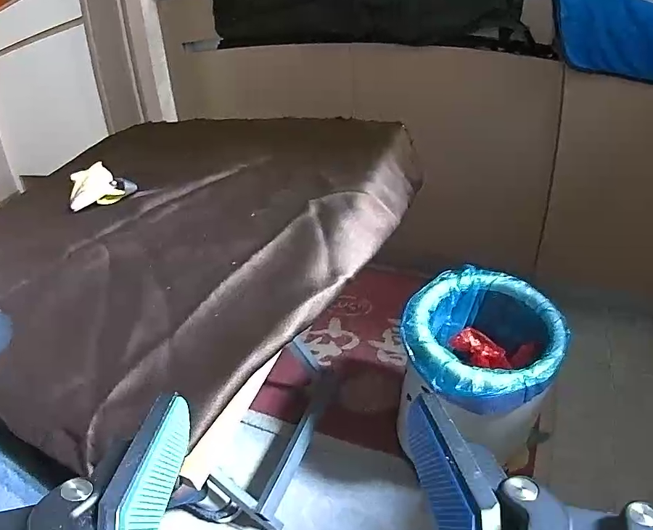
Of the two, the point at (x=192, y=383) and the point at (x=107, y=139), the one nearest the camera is the point at (x=192, y=383).
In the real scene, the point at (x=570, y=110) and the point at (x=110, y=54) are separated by 1.06 m, point to point.
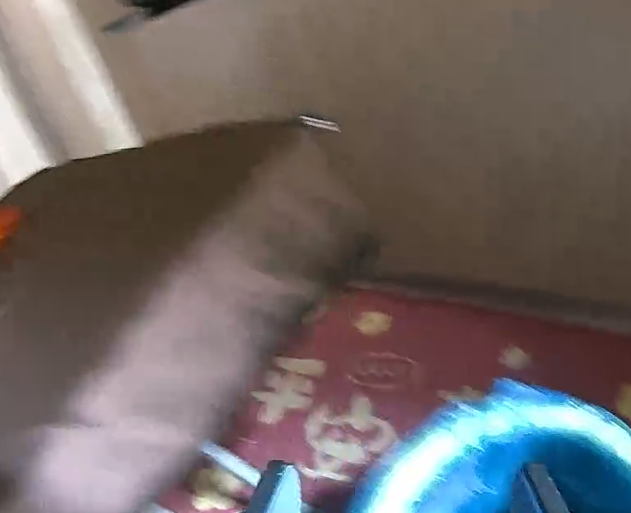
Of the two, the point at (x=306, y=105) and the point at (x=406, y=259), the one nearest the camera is the point at (x=306, y=105).
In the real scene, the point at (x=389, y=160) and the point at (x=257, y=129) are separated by 0.35 m, point to point.
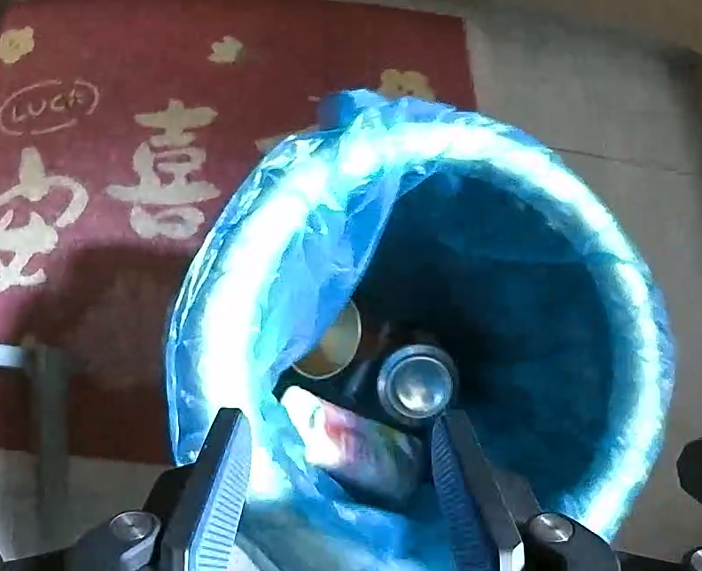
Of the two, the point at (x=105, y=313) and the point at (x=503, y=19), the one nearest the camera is the point at (x=105, y=313).
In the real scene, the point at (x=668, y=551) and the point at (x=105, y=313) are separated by 0.72 m, point to point.
